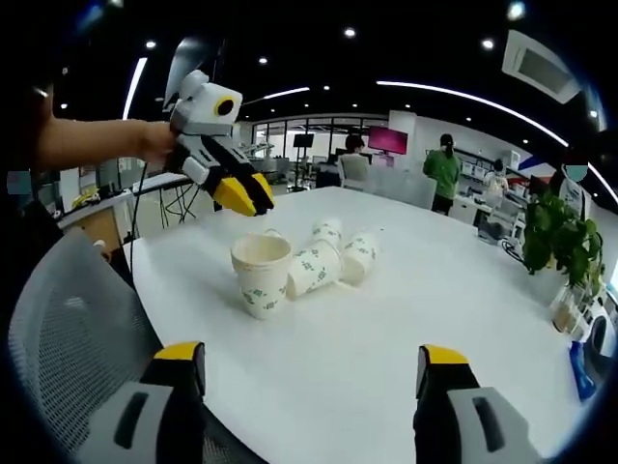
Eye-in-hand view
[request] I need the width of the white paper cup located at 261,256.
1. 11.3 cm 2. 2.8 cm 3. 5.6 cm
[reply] 3
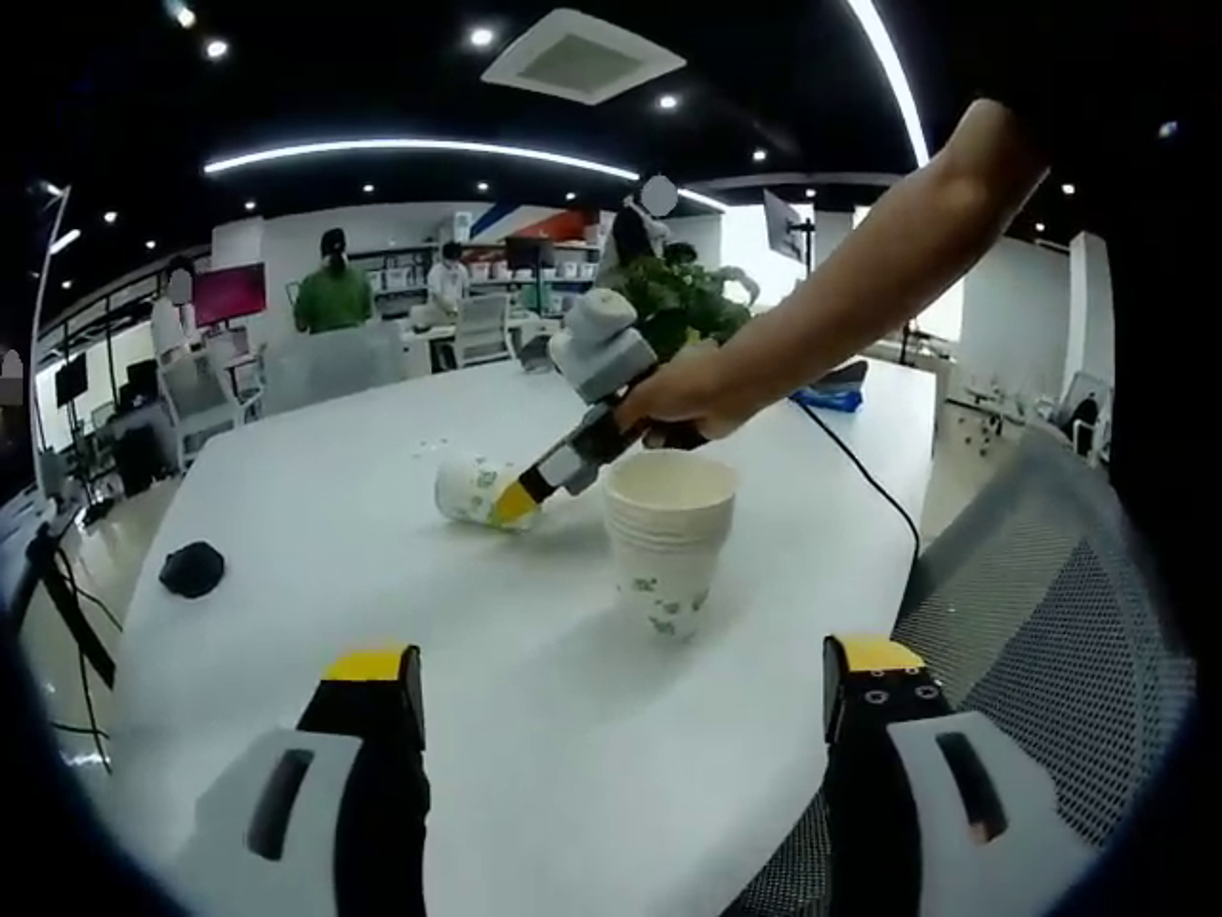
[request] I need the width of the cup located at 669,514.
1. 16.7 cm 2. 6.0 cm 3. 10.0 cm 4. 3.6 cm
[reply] 2
